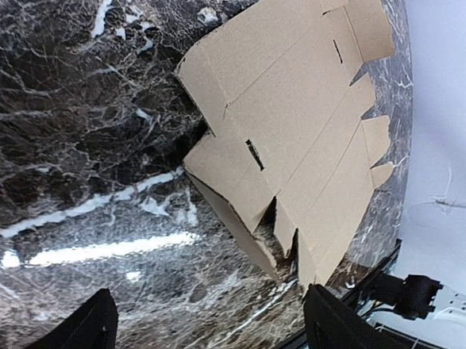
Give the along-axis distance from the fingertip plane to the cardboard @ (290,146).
14.9 centimeters
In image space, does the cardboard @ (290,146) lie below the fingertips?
No
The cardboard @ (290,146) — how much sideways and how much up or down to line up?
Right 6.9 centimeters; up 0.6 centimeters
